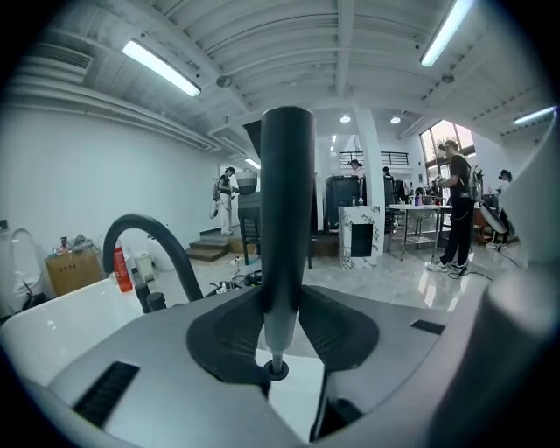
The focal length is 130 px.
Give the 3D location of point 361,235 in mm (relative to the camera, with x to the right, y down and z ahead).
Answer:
(1251, 253, 1898)

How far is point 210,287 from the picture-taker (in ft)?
5.553

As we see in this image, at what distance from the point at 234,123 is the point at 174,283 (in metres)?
3.848

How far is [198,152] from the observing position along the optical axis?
355.6 centimetres

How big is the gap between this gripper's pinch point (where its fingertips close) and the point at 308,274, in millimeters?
2064

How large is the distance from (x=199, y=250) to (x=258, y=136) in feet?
12.009

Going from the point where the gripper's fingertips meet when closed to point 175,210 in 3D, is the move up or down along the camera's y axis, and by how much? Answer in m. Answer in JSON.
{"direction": "up", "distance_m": 0.300}

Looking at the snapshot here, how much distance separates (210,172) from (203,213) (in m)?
1.489

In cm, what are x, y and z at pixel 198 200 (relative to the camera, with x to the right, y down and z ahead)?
(-263.2, -59.5, 371.9)

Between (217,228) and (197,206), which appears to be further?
(217,228)

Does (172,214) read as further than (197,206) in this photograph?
No

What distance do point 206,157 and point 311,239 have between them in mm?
4276

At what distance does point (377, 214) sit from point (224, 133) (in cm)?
442.5

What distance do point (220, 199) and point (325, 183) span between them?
2878mm

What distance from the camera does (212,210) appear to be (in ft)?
12.036

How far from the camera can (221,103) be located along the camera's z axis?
2.401 metres

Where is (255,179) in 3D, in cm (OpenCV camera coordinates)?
(-65.9, -96.9, 309.2)

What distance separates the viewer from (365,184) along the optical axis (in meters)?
2.673

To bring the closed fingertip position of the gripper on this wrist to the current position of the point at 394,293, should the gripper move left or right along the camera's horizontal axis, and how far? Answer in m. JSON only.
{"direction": "right", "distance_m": 1.341}

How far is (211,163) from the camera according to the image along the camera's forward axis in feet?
13.703

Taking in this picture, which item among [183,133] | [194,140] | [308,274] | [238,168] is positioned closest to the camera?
[308,274]

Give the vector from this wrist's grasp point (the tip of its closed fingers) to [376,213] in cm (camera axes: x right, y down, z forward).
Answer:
(145.9, -14.4, 169.8)

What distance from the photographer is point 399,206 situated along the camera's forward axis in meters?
2.054

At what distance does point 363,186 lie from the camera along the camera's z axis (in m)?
2.695

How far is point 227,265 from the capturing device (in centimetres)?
246.2

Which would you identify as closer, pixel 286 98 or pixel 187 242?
pixel 286 98

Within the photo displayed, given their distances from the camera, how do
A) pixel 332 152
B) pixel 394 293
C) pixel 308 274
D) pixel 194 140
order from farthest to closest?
1. pixel 332 152
2. pixel 194 140
3. pixel 308 274
4. pixel 394 293
